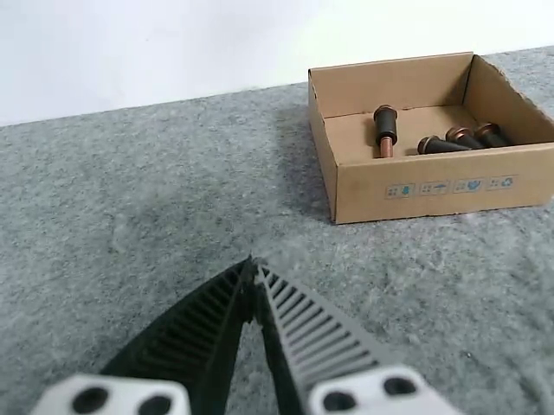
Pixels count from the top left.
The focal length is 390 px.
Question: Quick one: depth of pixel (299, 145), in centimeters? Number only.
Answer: 35.3

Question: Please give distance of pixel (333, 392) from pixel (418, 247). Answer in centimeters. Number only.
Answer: 19.9

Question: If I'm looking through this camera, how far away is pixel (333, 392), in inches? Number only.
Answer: 2.9

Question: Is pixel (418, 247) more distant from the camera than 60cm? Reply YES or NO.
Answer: NO

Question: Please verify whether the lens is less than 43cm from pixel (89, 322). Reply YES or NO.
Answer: YES

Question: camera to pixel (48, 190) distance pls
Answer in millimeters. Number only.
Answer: 335

